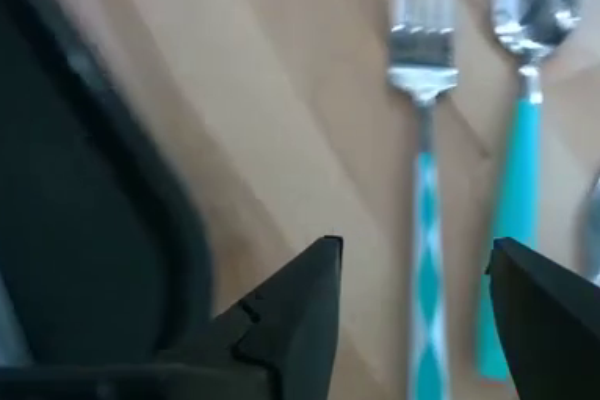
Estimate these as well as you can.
Question: Going by the image alone, is the spoon at (530, 85) on the right or the left of the fork at (425, 167)?
A) left B) right
Answer: B)

Question: What vertical direction in the picture is the spoon at (530, 85) from the fork at (425, 167), up or down?
A) up B) down
Answer: A)

